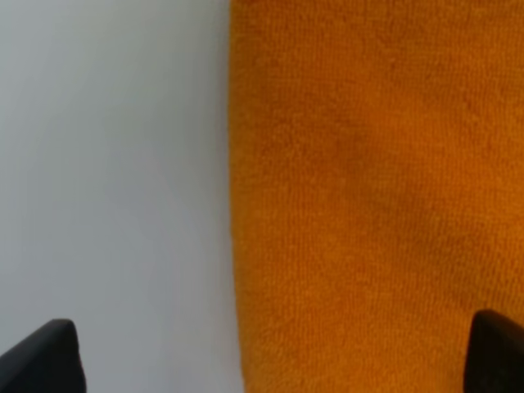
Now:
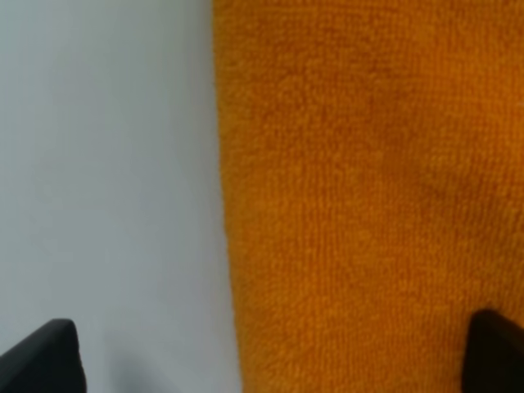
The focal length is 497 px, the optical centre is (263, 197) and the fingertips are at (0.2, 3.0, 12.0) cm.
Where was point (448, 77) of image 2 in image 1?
[388, 126]
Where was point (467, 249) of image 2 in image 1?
[407, 250]
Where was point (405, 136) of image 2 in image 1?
[361, 167]
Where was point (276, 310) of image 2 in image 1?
[266, 291]
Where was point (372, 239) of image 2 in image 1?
[338, 241]
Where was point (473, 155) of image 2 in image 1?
[407, 180]
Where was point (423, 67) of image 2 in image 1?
[372, 119]
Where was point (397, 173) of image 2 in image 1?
[356, 193]
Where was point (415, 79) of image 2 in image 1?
[366, 128]
